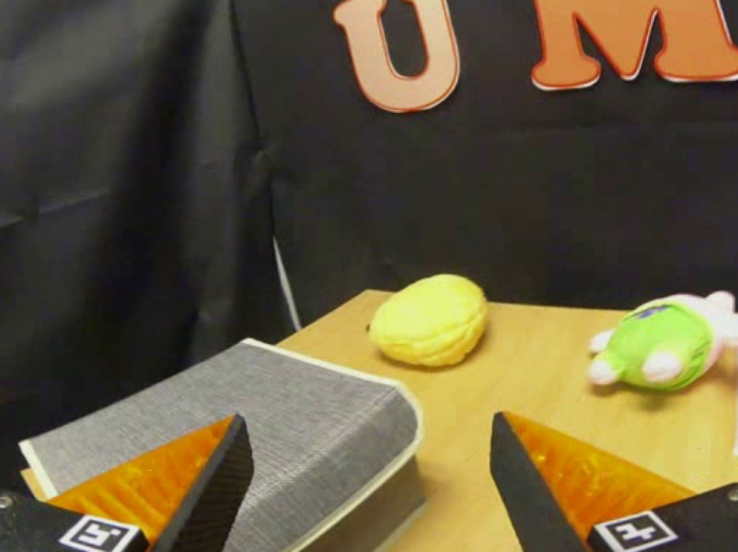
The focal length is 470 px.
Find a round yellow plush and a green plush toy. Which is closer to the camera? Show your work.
Round yellow plush: at (430, 320), depth ≈ 59.9 cm
Green plush toy: at (656, 353), depth ≈ 38.8 cm
Depths: 38.8 < 59.9
Answer: green plush toy
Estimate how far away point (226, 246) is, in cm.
111.9
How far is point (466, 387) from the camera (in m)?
0.544
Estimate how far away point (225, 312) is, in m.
1.111
